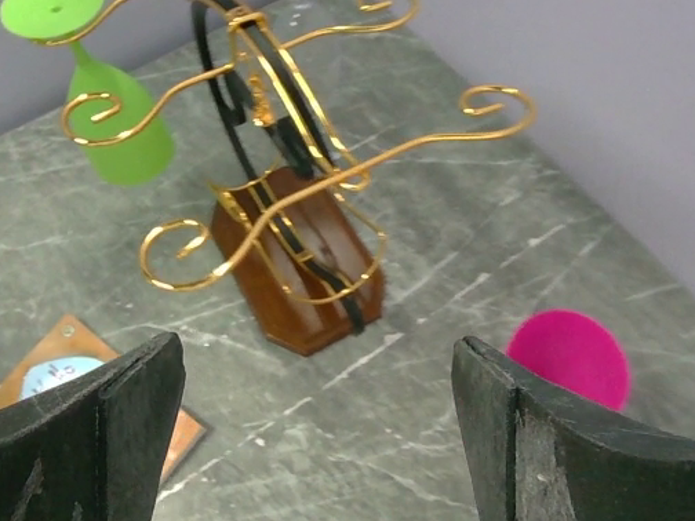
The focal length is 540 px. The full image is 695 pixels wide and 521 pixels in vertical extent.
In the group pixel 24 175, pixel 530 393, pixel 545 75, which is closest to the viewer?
pixel 530 393

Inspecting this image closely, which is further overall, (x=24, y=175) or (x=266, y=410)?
(x=24, y=175)

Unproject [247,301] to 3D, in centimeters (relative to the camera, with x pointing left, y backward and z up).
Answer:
(10.5, -56.5, -4.3)

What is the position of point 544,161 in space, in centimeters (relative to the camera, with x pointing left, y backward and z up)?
(-23.1, -64.5, 11.6)

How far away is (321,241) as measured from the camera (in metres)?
0.589

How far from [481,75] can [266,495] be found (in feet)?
1.770

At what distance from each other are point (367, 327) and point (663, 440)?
48.2 centimetres

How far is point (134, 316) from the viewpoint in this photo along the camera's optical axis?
1.858 feet

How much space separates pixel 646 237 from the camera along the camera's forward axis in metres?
0.584

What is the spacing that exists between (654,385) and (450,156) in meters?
0.328

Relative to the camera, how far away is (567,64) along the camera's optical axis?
56.1 centimetres

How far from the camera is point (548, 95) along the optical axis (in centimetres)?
60.5

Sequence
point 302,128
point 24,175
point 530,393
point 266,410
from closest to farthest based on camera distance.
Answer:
point 530,393, point 302,128, point 266,410, point 24,175

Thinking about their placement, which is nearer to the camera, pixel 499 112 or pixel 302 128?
pixel 302 128

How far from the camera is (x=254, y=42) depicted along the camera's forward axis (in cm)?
33.8

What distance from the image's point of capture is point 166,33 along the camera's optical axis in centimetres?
75.6

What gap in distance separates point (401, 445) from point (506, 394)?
424 millimetres

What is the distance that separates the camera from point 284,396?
525 mm

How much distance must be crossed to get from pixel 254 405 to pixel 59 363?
205 mm

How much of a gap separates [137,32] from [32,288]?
37.2cm

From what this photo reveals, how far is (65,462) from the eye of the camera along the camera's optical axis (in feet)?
0.260

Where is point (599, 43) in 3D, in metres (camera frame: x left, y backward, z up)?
(-0.236, -0.516, 0.204)

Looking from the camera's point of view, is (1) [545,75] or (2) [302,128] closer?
(2) [302,128]
